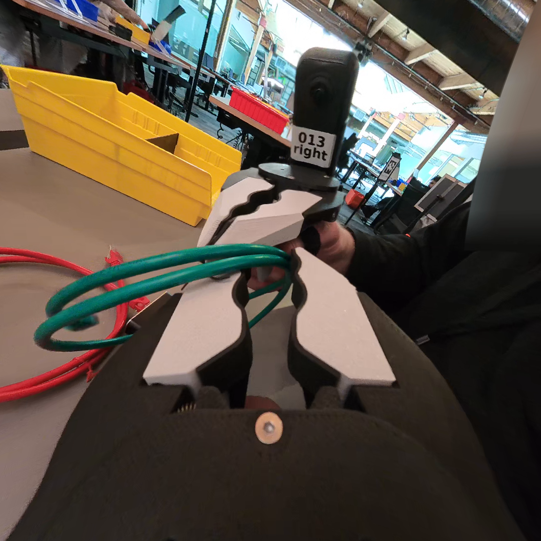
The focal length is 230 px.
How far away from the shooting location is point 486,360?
229mm

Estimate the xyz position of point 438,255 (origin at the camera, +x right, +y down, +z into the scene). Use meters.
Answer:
(0.248, -0.021, 0.335)

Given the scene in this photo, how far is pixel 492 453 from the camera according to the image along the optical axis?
0.191 m

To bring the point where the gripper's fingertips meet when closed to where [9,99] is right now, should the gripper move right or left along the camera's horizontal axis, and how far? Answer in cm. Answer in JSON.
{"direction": "left", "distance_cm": 48.9}

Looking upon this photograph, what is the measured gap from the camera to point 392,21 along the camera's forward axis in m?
4.544

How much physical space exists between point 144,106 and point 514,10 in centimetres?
427.6

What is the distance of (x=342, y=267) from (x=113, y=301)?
23.7cm

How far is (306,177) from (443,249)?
267 millimetres

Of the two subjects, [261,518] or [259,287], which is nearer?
[261,518]

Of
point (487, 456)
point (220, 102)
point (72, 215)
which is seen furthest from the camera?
point (220, 102)

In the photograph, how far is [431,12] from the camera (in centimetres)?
280.9

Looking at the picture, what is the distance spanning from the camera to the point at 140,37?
2.388 metres

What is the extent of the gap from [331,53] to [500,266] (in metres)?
0.297

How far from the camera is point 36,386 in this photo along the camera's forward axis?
0.153 metres

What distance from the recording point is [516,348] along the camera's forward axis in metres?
0.215

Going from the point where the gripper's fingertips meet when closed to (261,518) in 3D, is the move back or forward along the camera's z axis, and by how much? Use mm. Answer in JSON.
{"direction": "back", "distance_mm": 105}

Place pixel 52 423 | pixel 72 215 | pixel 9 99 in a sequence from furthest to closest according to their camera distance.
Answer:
pixel 9 99, pixel 72 215, pixel 52 423

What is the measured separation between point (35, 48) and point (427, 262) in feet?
11.292

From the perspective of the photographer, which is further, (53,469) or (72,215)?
(72,215)

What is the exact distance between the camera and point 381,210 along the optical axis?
12.819 feet

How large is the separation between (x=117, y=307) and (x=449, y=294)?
15.58 inches

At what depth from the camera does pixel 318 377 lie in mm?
67

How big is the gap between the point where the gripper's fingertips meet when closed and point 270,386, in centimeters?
16.7

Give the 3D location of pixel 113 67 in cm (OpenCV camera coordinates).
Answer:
(-165.1, -213.1, 238.5)

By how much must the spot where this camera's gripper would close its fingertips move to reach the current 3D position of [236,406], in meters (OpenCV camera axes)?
(-0.032, 0.136, 0.066)

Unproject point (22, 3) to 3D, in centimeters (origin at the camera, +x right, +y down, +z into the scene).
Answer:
(-138.0, -148.8, 126.5)

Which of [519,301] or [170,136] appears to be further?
[170,136]
